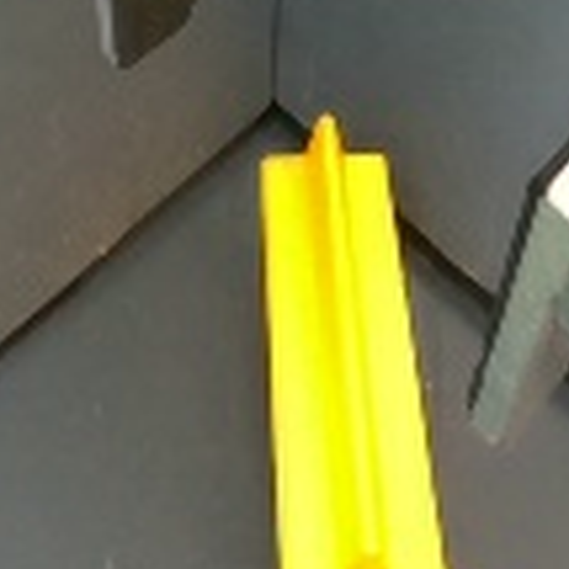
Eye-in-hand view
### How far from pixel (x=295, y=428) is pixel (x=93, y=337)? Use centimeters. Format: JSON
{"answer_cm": 10.7}

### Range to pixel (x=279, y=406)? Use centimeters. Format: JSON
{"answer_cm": 29.6}

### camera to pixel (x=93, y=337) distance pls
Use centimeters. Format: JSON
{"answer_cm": 35.2}

